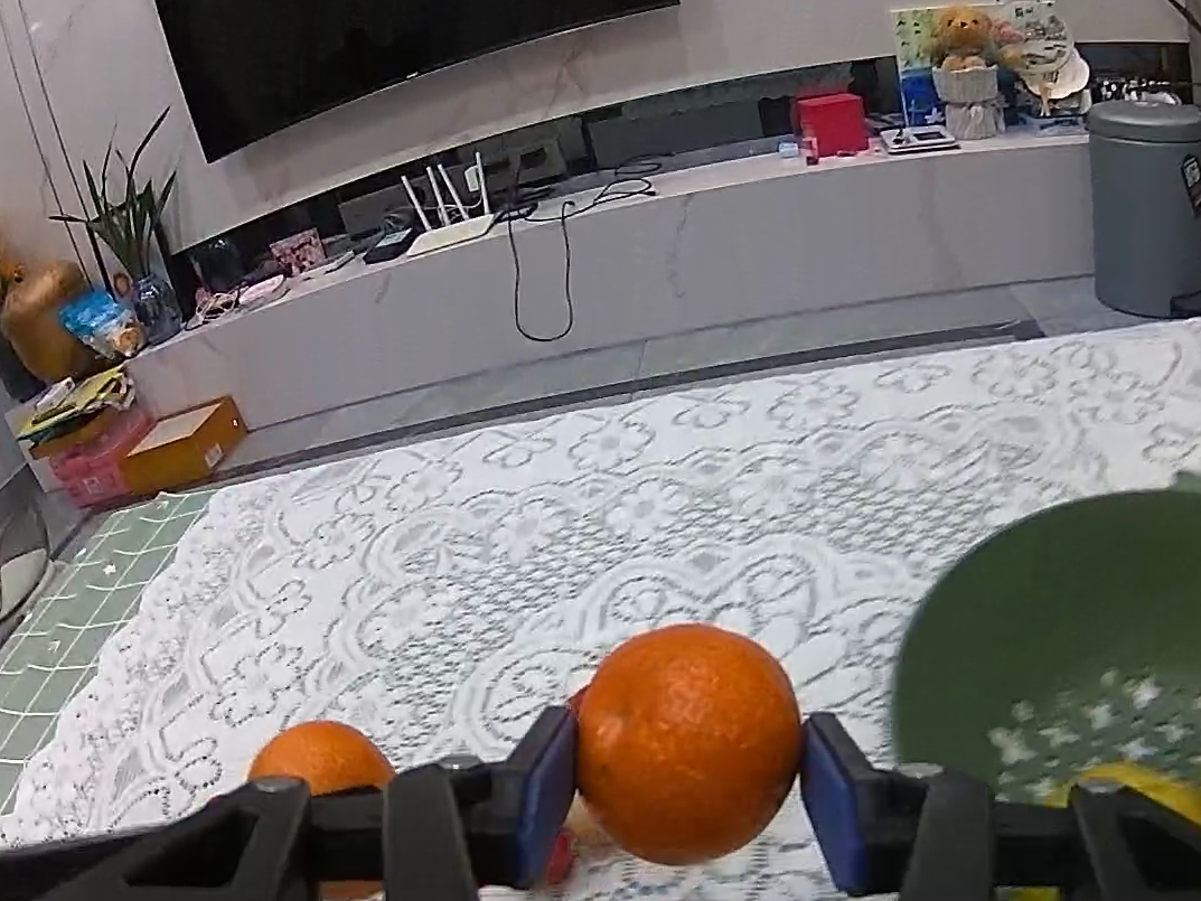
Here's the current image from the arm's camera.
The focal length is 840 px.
[request] Which image direction, right or left, takes a centred tool toward the green bowl near (1098, 635)?
[reply] right
[request] To slide the grey bin near (1148, 149) away from the centre of the photo, which side of it should I push, left or right?
[reply] left
